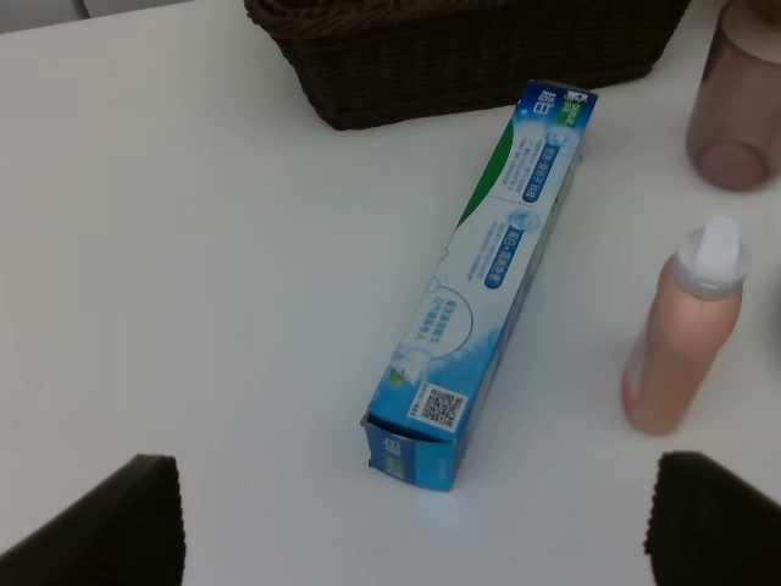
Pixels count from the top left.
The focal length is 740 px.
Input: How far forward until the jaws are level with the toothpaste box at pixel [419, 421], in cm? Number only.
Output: 16.3
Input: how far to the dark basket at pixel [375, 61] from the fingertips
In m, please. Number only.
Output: 0.368
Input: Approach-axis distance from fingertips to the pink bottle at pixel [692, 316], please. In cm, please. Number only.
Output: 16.5
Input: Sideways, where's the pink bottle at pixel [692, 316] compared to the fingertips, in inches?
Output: 4.5 right
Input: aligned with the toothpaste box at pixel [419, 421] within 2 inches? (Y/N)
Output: N.
